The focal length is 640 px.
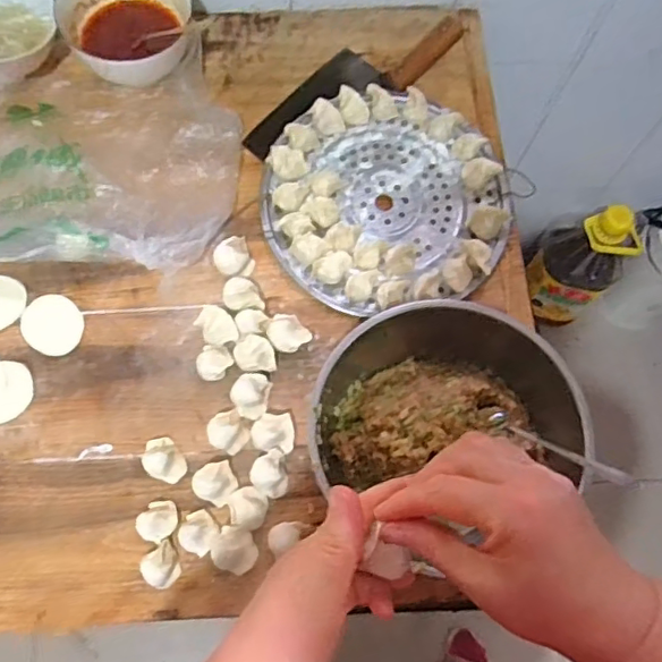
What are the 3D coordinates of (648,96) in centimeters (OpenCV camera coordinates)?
(48.6, -35.4, 105.5)

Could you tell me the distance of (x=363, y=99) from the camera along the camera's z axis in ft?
2.383

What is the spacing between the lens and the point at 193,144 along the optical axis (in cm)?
70.3

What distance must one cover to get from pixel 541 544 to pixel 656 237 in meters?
1.145

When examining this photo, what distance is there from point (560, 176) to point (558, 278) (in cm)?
19.4

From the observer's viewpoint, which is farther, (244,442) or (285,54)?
(285,54)

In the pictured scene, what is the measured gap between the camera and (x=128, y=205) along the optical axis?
0.637 metres

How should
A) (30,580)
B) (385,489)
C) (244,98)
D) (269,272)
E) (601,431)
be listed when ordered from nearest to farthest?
(385,489) < (30,580) < (269,272) < (244,98) < (601,431)

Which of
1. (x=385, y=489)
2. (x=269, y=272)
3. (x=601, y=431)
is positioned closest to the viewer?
(x=385, y=489)

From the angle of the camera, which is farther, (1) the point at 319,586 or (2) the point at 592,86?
(2) the point at 592,86

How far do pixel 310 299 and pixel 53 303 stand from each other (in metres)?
0.264

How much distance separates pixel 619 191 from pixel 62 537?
3.792 ft

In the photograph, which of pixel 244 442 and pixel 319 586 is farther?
pixel 244 442

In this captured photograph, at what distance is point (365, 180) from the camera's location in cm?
72.2

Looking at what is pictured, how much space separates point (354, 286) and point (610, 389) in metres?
0.997

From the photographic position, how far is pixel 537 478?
0.993ft

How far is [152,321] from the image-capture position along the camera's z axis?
2.129ft

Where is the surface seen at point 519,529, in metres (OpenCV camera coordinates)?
(0.084, 0.090, 0.283)

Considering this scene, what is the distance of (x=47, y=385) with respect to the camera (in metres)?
0.612

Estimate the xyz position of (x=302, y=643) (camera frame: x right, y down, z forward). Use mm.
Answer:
(-13, 140, 271)

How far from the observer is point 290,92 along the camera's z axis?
2.492 feet

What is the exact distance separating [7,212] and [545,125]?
86.0cm

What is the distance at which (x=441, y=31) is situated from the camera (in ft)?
2.541
